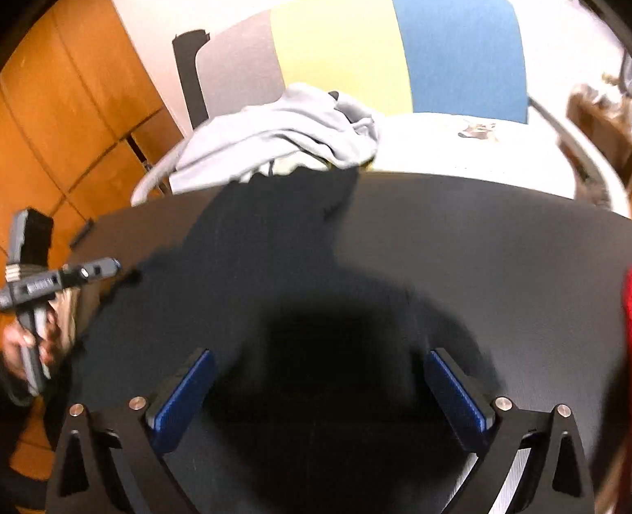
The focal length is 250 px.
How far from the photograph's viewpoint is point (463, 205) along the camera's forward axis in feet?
0.706

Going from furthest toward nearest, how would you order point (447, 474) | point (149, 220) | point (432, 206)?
point (149, 220)
point (432, 206)
point (447, 474)

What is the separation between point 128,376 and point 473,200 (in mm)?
376

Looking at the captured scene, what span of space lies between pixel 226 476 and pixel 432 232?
0.799 ft

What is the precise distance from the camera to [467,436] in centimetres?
6.1

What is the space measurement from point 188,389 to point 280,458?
73 millimetres

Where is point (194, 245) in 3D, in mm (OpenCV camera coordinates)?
(-138, -15, 264)

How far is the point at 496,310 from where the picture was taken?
0.145 meters

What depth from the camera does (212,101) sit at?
808 mm

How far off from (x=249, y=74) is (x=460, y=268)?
2.937 ft

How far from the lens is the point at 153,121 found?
104.9cm

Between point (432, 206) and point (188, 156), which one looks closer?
point (432, 206)

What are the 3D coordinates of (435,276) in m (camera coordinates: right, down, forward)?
(0.091, 0.014, 0.177)

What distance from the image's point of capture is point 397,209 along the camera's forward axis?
9.16 inches

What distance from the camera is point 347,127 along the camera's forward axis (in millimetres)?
601

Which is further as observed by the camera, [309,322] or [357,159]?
[357,159]

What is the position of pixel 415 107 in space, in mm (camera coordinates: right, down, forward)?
(284, -440, 601)

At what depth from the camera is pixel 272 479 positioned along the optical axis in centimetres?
10.0

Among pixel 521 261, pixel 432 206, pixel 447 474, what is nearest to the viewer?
pixel 447 474

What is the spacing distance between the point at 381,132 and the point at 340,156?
0.131m

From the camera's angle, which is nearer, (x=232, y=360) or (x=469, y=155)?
(x=232, y=360)

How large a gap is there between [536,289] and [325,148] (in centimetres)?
53.5

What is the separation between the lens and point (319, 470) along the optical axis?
10.1cm
